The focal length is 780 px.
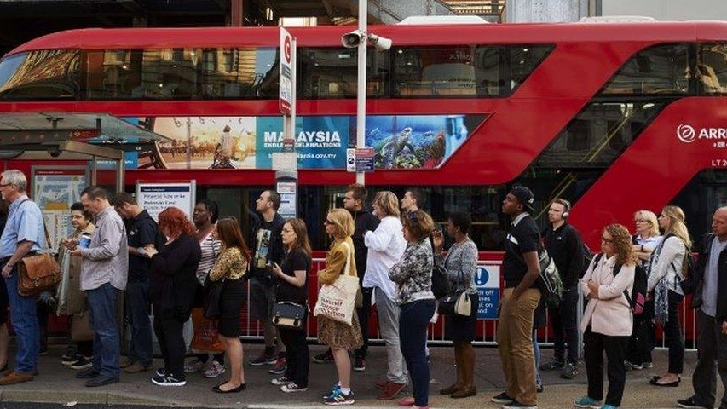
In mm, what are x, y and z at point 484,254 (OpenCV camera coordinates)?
(1569, 646, 10123)

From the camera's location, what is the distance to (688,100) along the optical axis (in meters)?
10.0

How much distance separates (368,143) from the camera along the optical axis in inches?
407

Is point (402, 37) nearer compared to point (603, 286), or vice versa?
point (603, 286)

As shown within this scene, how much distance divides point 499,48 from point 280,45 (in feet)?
9.80

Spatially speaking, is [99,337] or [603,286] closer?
[603,286]

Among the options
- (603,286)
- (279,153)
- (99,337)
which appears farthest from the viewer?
(279,153)

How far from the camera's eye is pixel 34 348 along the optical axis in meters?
7.82

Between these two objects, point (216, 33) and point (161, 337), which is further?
point (216, 33)

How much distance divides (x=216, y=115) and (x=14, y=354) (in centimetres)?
384

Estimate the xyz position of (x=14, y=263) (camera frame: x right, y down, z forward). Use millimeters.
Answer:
(-3408, 578, 7669)

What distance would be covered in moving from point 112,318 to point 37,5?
12.3m

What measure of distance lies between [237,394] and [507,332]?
2.63m

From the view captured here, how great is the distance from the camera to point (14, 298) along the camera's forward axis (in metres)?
7.79

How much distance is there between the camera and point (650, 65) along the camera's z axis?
10.1m

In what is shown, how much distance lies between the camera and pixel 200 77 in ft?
34.6

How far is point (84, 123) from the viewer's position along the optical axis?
8469 millimetres

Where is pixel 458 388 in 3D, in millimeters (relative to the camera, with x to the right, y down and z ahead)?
(906, 1758, 7463)

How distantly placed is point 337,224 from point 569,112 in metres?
4.41

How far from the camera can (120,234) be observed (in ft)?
25.4

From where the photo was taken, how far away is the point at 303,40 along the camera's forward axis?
10.7m

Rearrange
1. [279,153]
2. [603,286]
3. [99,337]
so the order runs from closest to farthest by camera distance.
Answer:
[603,286]
[99,337]
[279,153]

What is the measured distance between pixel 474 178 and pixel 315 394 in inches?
155
